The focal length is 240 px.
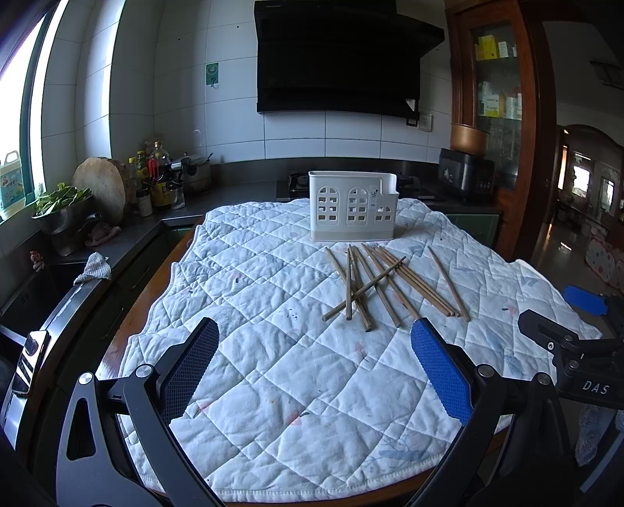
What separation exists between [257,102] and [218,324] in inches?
44.66

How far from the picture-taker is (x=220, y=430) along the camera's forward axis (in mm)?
166

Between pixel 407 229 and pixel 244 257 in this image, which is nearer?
pixel 244 257

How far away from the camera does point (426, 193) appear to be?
3.473ft

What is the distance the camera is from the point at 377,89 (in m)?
1.038

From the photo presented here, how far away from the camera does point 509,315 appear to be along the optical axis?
0.285 metres

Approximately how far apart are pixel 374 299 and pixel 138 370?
0.325m

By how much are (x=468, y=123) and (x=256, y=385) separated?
1655 mm

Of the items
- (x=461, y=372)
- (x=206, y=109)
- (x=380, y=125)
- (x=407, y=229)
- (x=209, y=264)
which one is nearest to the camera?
(x=461, y=372)

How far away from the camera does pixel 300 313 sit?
321 mm

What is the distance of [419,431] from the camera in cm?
16.2

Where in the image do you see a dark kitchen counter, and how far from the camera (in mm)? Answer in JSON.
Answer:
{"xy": [234, 195], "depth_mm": 996}

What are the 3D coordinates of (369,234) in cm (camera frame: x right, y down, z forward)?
(12.0, -3.9, 52.1)

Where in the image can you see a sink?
(35,289)

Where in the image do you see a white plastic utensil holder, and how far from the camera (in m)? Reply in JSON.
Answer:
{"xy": [353, 205], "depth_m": 0.488}

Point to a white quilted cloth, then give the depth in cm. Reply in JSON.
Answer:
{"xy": [273, 351], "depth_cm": 26.2}

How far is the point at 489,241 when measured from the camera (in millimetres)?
1030

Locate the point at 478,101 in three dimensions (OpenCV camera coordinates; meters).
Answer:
(1.007, -0.925, 1.000)

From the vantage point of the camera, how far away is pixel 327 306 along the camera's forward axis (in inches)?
13.11

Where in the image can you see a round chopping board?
[103, 187]

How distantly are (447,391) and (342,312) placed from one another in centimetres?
26.2

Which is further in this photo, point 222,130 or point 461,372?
point 222,130
